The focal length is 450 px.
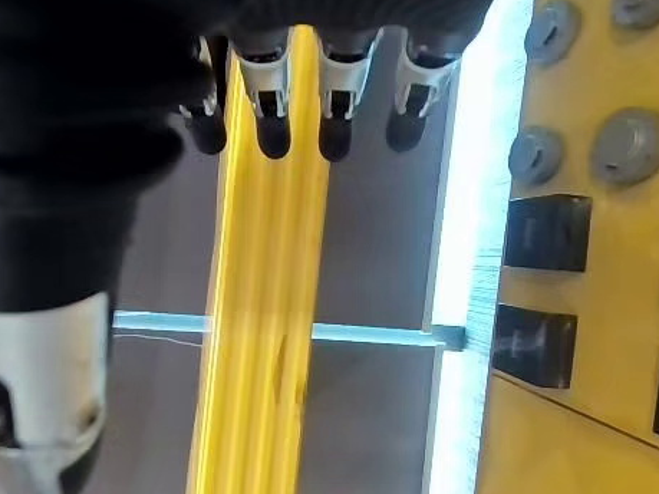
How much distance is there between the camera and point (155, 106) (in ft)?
0.219

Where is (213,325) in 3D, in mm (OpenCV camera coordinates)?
(-65, 44, 247)

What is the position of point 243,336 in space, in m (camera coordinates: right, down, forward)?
(-0.048, 0.050, 0.247)

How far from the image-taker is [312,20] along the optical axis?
0.301ft

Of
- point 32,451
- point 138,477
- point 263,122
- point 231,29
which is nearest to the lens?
point 231,29

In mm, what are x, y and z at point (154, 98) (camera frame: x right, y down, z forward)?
(-26, -22, 65)

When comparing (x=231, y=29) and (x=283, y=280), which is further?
(x=283, y=280)

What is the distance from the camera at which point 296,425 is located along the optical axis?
10.16 inches

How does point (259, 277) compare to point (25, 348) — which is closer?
point (25, 348)

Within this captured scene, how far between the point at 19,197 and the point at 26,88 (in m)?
0.015

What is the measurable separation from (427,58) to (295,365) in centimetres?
18.3

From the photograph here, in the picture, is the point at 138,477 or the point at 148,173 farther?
the point at 138,477

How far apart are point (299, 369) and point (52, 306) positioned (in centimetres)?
18.8

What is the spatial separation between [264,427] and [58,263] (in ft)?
0.687

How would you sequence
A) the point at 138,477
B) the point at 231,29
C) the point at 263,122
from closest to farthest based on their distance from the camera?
the point at 231,29 < the point at 263,122 < the point at 138,477

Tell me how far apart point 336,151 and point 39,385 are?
180 millimetres

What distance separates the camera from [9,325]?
0.082 metres

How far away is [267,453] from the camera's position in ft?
0.830

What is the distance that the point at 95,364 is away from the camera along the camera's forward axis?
0.111m

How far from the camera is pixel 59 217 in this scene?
0.205ft

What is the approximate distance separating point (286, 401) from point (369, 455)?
79.3 centimetres

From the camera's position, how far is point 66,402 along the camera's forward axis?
0.110m

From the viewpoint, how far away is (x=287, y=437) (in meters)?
0.255
